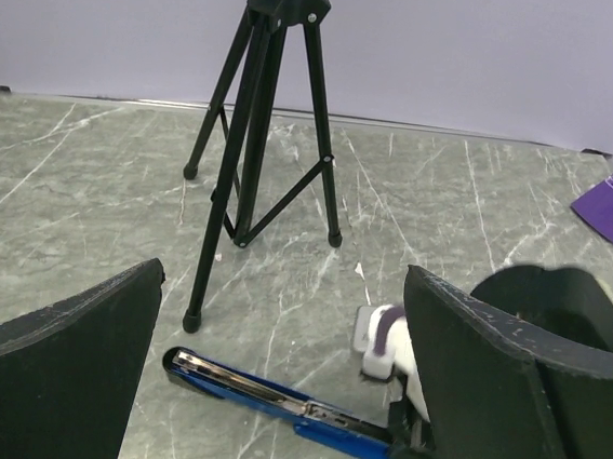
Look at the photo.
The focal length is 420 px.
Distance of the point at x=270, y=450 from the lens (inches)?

15.4 inches

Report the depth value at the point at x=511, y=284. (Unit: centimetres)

25.6 centimetres

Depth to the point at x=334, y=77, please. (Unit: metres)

0.687 metres

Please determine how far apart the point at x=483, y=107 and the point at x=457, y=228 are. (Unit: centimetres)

28.2 centimetres

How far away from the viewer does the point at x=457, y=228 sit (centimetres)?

63.2 centimetres

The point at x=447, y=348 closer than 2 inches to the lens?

No

